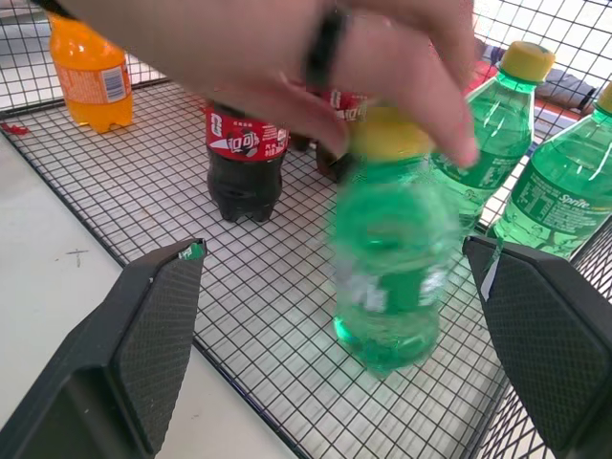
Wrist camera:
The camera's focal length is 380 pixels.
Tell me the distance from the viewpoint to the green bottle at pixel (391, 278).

0.168 meters

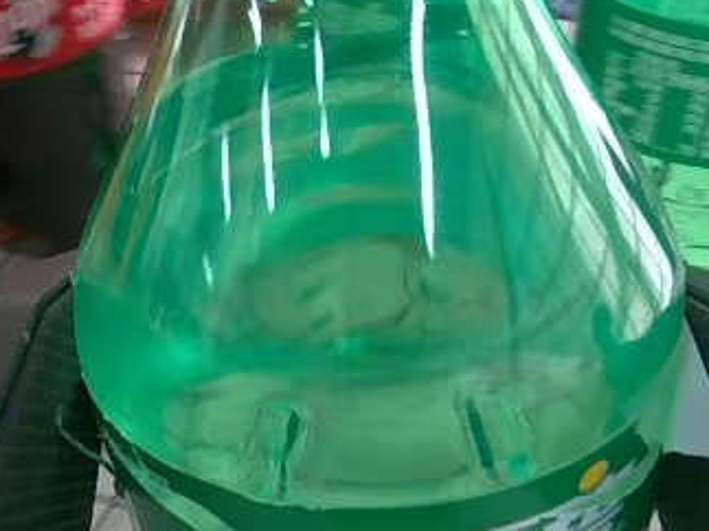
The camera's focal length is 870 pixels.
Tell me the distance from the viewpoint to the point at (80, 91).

0.238 meters

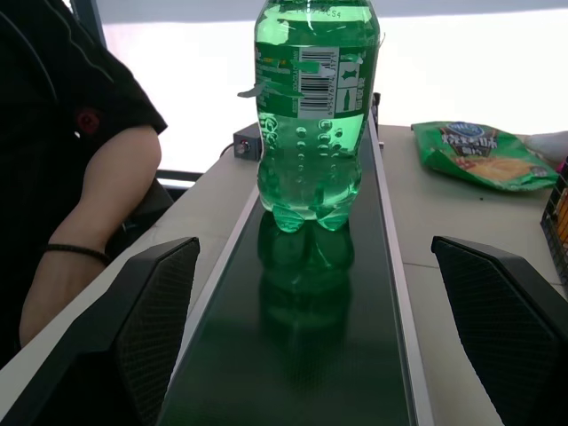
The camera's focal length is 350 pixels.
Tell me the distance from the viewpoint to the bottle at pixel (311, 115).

0.173 meters

